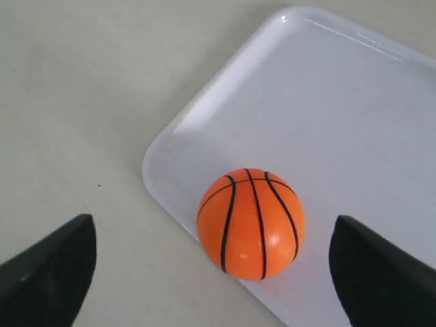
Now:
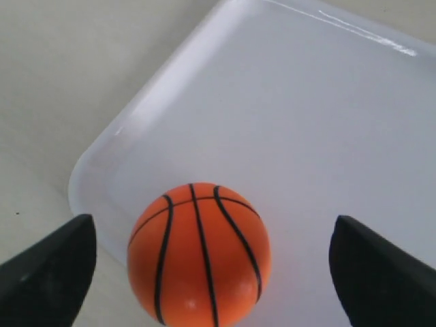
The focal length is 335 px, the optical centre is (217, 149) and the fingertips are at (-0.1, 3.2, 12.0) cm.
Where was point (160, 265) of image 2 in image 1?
[226, 227]
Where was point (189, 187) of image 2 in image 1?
[246, 171]
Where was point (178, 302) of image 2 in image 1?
[239, 256]
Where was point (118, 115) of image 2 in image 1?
[180, 111]
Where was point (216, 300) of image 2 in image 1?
[266, 256]
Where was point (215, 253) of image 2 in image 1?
[267, 221]
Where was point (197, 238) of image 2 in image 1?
[255, 208]
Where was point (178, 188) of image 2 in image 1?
[237, 171]
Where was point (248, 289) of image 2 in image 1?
[289, 250]
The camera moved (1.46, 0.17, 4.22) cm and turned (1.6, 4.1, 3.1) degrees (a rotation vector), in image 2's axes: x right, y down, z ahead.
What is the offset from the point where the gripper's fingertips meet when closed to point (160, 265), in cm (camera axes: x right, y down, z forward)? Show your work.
Same point in image 1: (226, 227)
Lens distortion: small
With the camera's turn undone = (226, 227) rotated by (-1.6, -4.1, -3.1) degrees = (206, 237)
Disparity in x = 206 - 160 = 46 px
Pixels from centre = 206 - 217 = -11 px
Depth = (focal length × move right - pixels from centre × move ahead) / disparity = (335 × 1.46 - (-11) × 4.22) / 46 = (489.1 - (-46.42)) / 46 = 535.52 / 46 = 11.6 cm
Right of the camera = (x - centre x) × depth / focal length = (160 - 217) × 11.6 / 335 = -2.0 cm
Down from the camera = (y - centre y) × depth / focal length = (265 - 149) × 11.6 / 335 = 4.0 cm
From the fingertips = (right, down, depth) - fingertips = (-2.0, 4.0, 11.6) - (-0.1, 3.2, 12.0) = (-1.9, 0.8, -0.4) cm
Would closing now pinch that exact spot? yes
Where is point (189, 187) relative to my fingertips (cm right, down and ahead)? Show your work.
Same point in image 1: (246, 171)
Lens distortion: small
With the camera's turn undone = (246, 171) rotated by (-1.6, -4.1, -3.1) degrees = (223, 179)
Disparity in x = 223 - 189 = 34 px
Pixels from centre = 223 - 217 = 6 px
Depth = (focal length × move right - pixels from centre × move ahead) / disparity = (335 × 1.46 - 6 × 4.22) / 34 = (489.1 - 25.32) / 34 = 463.78 / 34 = 13.6 cm
Right of the camera = (x - centre x) × depth / focal length = (189 - 217) × 13.6 / 335 = -1.1 cm
Down from the camera = (y - centre y) × depth / focal length = (187 - 149) × 13.6 / 335 = 1.5 cm
From the fingertips = (right, down, depth) - fingertips = (-1.1, 1.5, 13.6) - (-0.1, 3.2, 12.0) = (-1.0, -1.7, 1.6) cm
Would closing now pinch that exact spot? no
